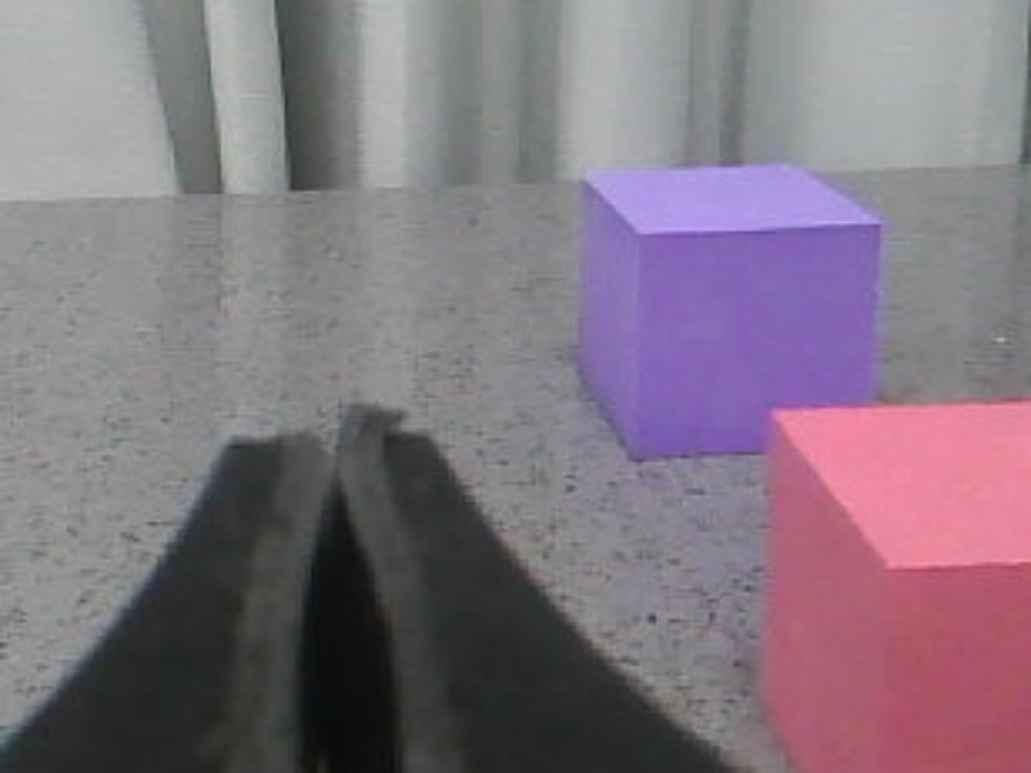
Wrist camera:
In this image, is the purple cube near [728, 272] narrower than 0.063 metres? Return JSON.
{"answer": false}
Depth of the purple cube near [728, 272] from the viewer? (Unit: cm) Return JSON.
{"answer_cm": 40.4}
